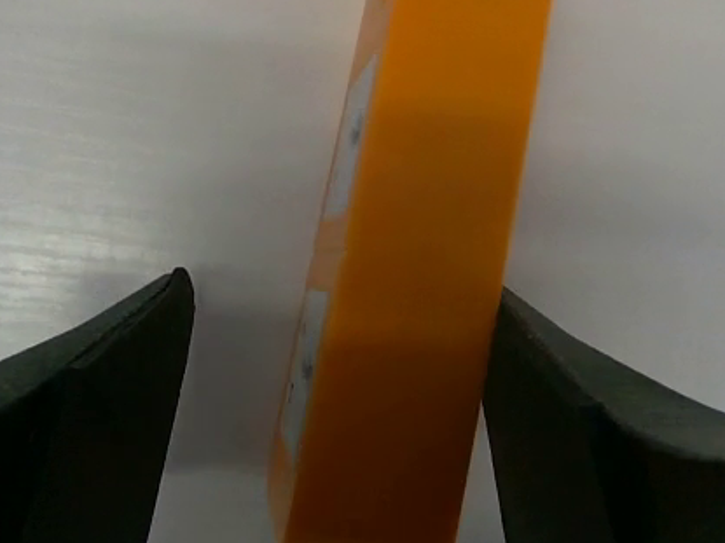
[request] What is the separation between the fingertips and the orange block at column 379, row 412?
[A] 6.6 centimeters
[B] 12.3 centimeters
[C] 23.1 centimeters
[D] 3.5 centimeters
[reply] [D] 3.5 centimeters
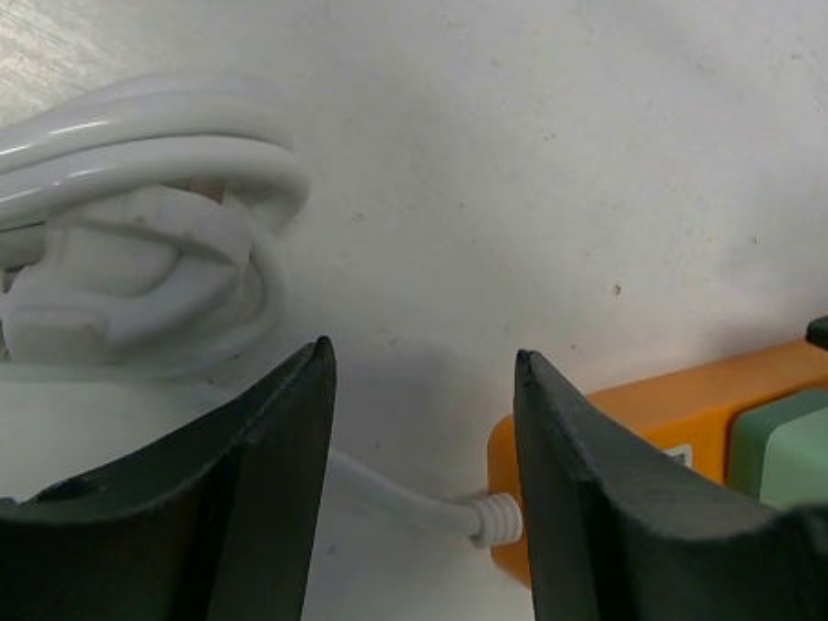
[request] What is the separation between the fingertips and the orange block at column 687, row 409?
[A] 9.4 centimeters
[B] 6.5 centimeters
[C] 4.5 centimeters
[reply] [A] 9.4 centimeters
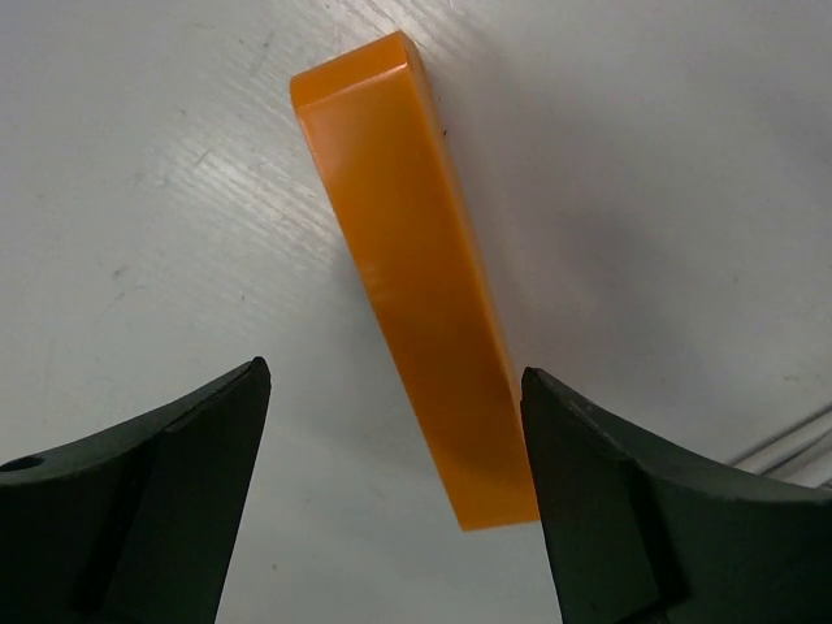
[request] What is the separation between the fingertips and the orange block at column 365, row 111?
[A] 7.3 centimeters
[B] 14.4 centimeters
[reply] [A] 7.3 centimeters
